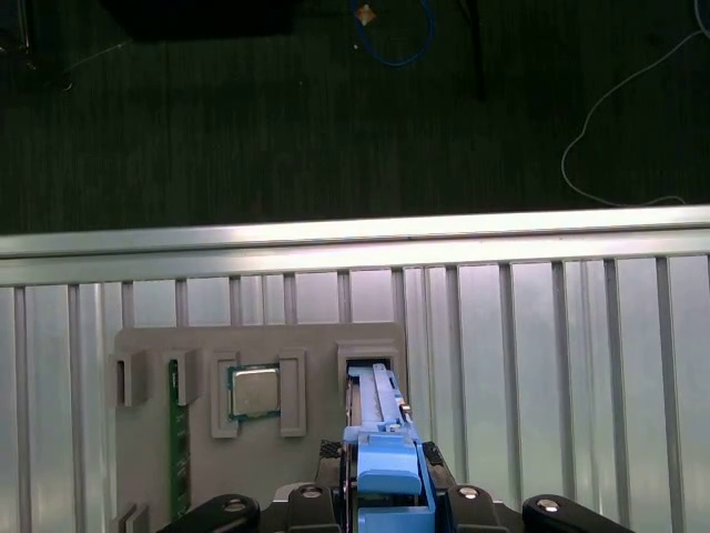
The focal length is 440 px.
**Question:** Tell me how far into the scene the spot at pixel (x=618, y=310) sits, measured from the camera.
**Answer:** About 32.4 cm

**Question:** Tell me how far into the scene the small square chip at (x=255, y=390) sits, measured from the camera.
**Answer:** About 30.0 cm

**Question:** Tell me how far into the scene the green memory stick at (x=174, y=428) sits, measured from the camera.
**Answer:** About 29.0 cm

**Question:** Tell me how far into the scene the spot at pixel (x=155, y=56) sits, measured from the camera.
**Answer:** About 115.5 cm

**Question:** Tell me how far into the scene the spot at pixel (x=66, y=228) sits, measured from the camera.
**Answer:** About 113.2 cm

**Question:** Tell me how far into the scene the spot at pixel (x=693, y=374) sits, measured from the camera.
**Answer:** About 32.3 cm

